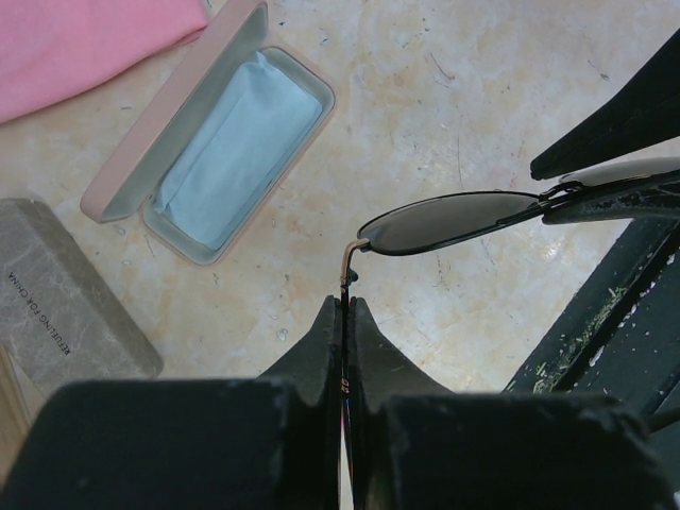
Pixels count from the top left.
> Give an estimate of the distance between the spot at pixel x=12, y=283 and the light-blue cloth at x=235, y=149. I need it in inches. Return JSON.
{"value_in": 6.9}
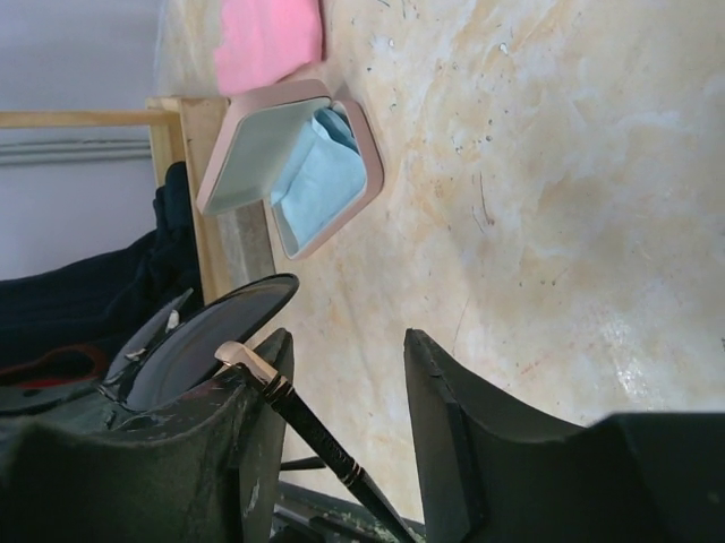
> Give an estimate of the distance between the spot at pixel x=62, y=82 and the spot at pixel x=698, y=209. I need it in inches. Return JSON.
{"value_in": 35.4}
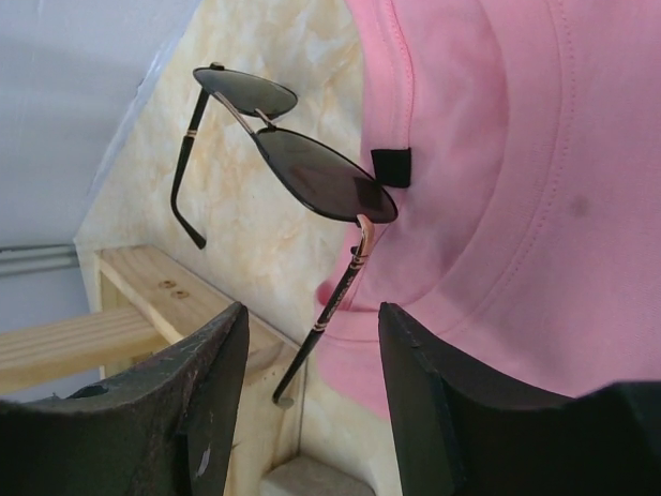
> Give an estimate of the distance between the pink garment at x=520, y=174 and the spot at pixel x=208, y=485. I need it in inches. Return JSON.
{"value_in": 4.8}
